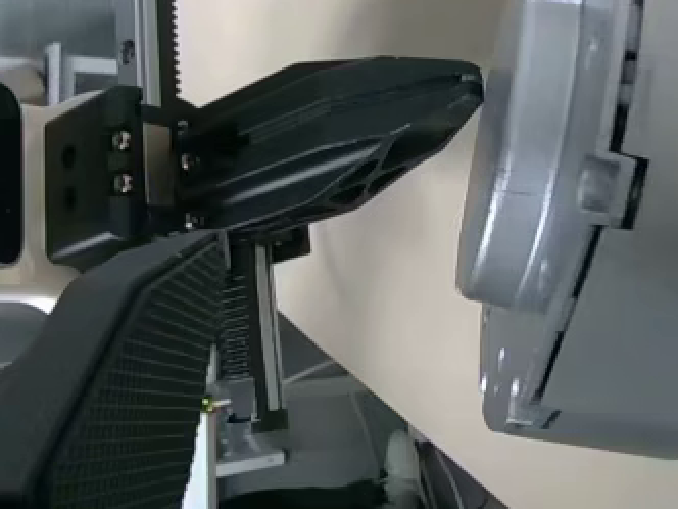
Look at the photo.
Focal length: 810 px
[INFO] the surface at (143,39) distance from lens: 177 millimetres
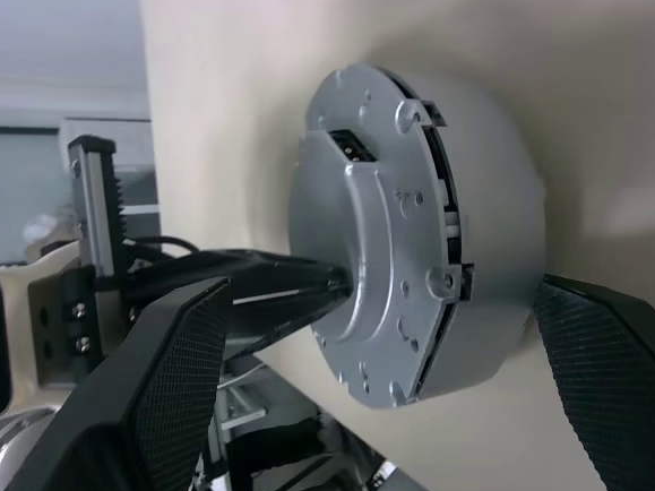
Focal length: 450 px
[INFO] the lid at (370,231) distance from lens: 103 millimetres
